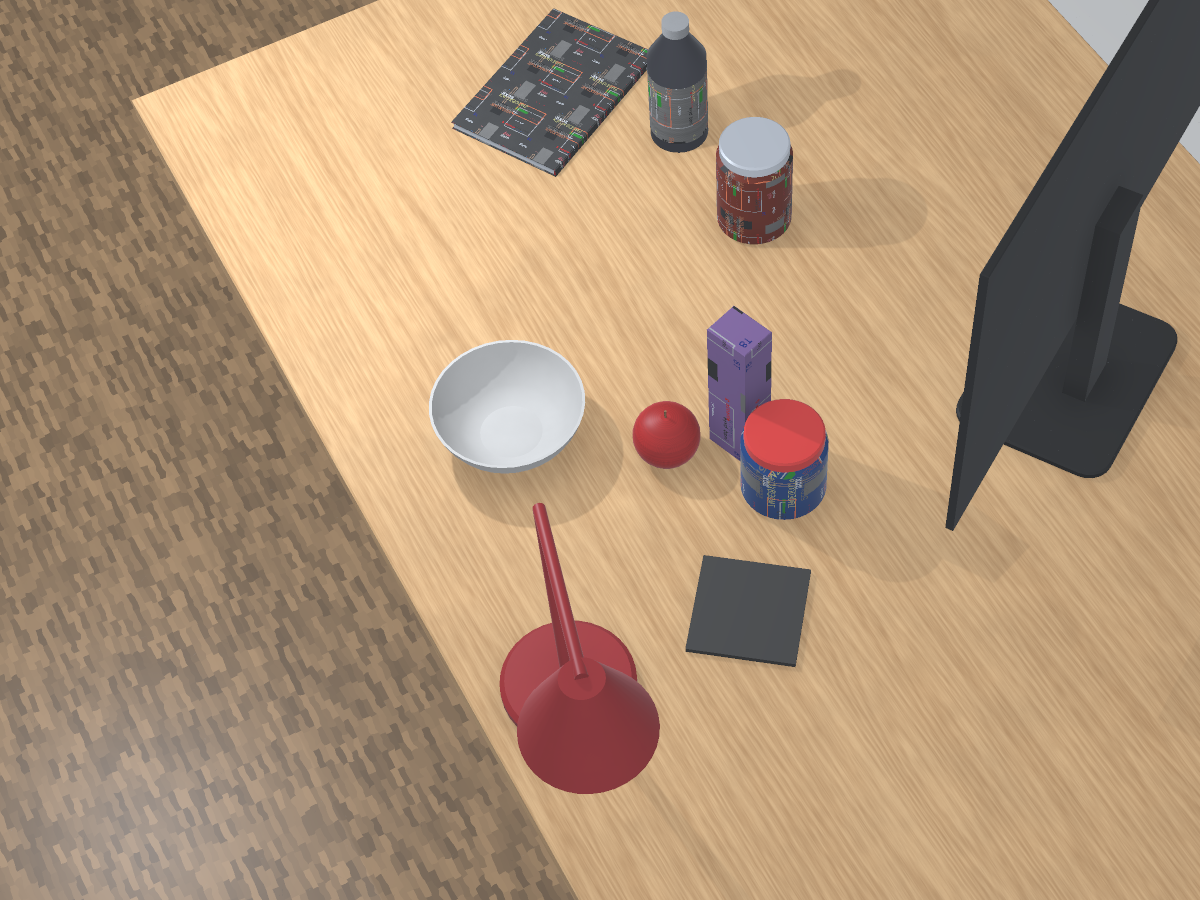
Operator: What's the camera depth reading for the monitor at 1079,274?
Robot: approximately 7.0ft
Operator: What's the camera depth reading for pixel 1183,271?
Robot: approximately 7.9ft
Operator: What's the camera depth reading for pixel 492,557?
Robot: approximately 7.4ft
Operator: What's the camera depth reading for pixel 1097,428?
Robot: approximately 7.5ft
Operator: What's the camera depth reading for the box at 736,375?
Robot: approximately 7.2ft
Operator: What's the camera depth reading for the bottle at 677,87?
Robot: approximately 8.1ft
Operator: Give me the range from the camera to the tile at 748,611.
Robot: approximately 7.2ft
